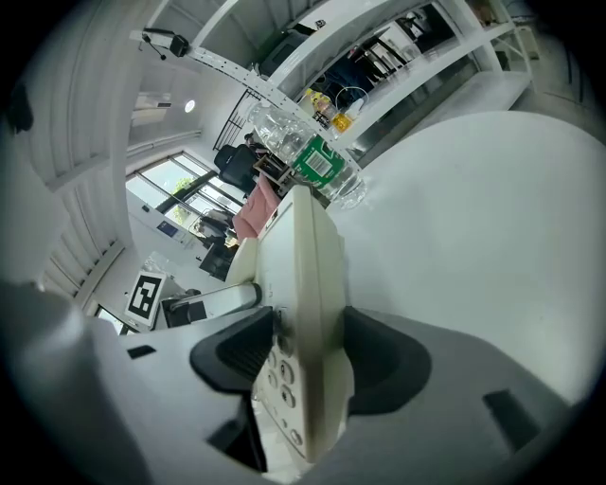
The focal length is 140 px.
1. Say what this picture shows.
A gripper with dark fingertips holds a pale, elongated device with buttons beside a white tabletop, with a plastic bottle nearby.
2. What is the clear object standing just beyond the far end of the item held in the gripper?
A plastic bottle
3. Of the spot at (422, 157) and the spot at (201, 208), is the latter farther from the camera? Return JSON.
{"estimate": true}
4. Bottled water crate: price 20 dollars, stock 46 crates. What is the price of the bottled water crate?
The bottled water crate costs 20 dollars.
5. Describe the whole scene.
A wide-angle view looks along a gripper holding a long whitish object with round buttons, next to a white table with a clear bottle on it. Behind are white shelves with assorted items, a pink chair-like object and bright windows. A black-and-white square marker is visible at the left.
